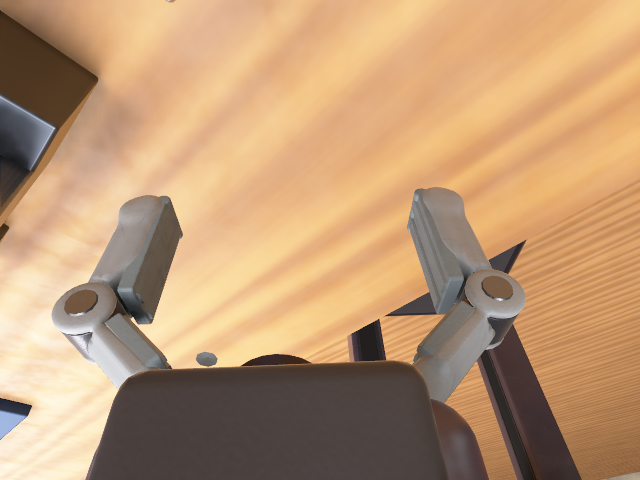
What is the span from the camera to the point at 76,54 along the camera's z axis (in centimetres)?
19.0

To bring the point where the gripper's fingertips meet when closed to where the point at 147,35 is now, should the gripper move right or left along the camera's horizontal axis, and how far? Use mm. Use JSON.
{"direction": "left", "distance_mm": 73}

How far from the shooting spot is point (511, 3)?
0.597 feet

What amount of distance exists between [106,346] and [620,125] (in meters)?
0.28

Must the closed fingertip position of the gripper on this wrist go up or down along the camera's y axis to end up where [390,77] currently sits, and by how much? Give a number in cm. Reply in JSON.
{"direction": "up", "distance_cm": 7.5}

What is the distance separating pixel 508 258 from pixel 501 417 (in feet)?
1.29

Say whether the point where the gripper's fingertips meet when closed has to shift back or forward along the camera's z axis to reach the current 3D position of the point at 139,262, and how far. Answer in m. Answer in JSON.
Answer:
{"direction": "back", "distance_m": 0.024}

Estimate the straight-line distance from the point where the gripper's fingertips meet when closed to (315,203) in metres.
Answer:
0.14

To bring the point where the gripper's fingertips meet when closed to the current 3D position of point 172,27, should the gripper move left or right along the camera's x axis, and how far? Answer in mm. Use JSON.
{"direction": "left", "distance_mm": 61}

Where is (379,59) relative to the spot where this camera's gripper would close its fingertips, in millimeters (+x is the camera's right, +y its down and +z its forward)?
(37, -81, 78)

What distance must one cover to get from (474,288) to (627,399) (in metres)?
3.24

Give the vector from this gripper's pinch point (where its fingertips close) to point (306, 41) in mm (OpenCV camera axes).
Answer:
(1, -86, 71)

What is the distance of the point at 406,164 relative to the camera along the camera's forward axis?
0.24 m

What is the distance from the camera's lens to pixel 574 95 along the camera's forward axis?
0.708 ft

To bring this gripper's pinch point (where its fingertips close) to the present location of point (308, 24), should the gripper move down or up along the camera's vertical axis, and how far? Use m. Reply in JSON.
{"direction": "up", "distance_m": 0.092}

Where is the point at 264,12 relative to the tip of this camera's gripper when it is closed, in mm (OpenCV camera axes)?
(-18, -95, 61)

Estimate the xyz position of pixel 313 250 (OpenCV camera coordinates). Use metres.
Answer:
(-0.005, 0.008, 0.296)

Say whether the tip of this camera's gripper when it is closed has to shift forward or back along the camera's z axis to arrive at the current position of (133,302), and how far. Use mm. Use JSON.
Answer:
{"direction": "back", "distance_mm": 27}

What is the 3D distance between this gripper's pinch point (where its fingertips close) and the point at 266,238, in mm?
169

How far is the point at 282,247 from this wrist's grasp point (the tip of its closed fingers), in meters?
0.17
